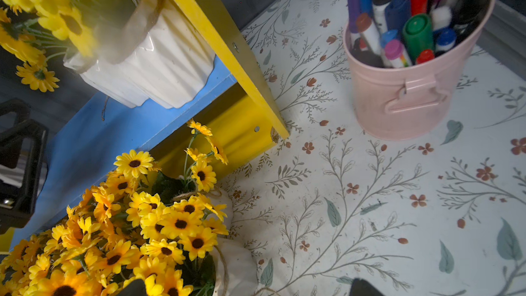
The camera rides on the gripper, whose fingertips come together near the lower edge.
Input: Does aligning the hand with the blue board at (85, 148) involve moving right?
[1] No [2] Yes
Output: 1
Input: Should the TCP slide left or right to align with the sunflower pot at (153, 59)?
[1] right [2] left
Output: 2
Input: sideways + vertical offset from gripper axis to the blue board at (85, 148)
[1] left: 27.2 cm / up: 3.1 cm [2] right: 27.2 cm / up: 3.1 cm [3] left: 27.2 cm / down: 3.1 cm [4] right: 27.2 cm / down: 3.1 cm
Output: 3
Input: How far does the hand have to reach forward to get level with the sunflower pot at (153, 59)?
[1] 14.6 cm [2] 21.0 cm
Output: 1
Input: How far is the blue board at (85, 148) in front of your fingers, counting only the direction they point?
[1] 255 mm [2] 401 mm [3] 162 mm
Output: 1
